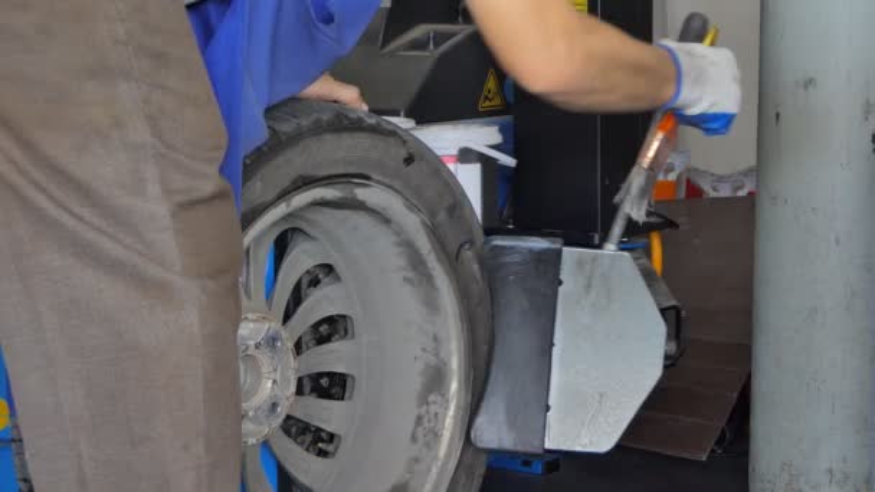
- the wheel spoke near (295,271) camera range: 2.10 meters
- the metal bracket near (567,347) observed depth: 2.17 meters
- depth reading for the white work glove near (705,87): 1.99 meters
- the blue glove cuff near (677,76) depth value: 1.96 meters
- additional distance the point at (587,186) beyond the point at (573,302): 0.38 meters
- which farther the wheel hub near (264,376) vs the point at (353,69): The point at (353,69)
